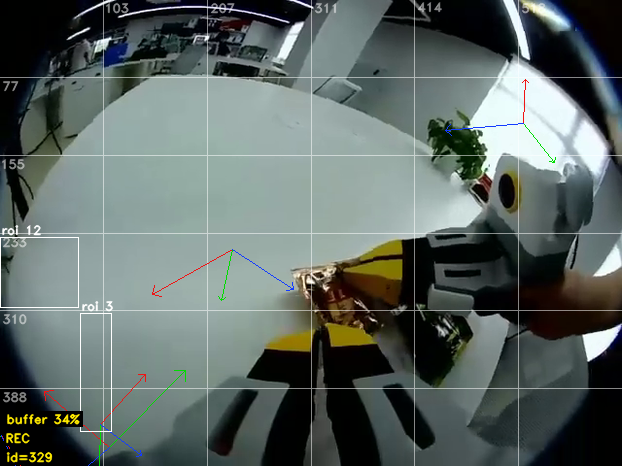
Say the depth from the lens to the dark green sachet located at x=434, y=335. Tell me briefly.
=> Maybe 16.4 cm.
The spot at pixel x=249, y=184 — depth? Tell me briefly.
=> 21.7 cm, roughly.
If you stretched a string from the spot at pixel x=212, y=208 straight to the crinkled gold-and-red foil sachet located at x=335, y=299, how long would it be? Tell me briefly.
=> Roughly 13.6 cm in a straight line.
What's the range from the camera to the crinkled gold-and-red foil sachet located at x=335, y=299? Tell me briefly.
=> Roughly 14.2 cm.
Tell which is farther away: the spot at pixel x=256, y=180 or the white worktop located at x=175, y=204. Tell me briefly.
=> The spot at pixel x=256, y=180 is further away.
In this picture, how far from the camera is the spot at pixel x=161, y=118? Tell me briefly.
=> Maybe 24.9 cm.
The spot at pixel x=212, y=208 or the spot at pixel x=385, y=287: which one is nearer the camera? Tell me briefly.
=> It looks like the spot at pixel x=385, y=287 is nearer.
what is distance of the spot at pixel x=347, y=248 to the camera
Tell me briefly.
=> It's 20.9 cm away.
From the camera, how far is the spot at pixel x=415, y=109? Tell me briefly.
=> It's 217.0 cm away.
